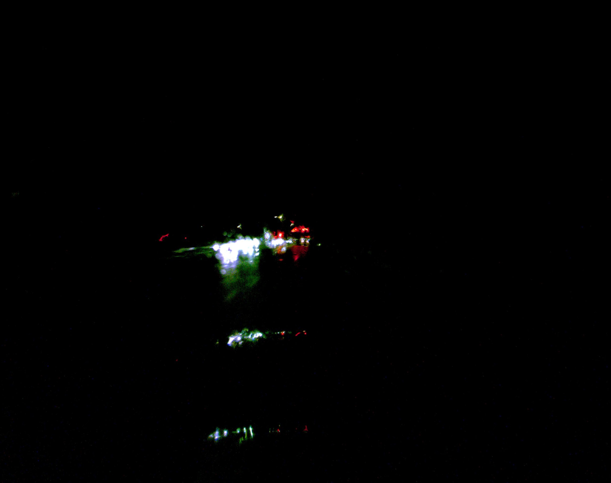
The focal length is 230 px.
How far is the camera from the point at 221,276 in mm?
9994

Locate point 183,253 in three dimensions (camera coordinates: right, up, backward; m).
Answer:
(-16.09, -1.62, -28.99)

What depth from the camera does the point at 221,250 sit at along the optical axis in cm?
3698

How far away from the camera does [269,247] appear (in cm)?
5604

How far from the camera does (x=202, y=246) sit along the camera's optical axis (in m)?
43.1

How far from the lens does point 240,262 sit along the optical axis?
1570cm

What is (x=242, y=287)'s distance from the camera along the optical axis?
7.57m

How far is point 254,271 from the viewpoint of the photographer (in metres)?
11.4

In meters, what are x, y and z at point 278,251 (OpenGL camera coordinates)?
(-7.82, -2.78, -56.27)

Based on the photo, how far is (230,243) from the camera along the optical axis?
1472 inches

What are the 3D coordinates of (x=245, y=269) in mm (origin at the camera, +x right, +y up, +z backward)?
(-3367, -1540, -11966)

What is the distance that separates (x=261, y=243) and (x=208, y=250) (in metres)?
19.5

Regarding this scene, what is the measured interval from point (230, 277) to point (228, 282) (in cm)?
134

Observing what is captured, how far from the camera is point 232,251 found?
37413 mm
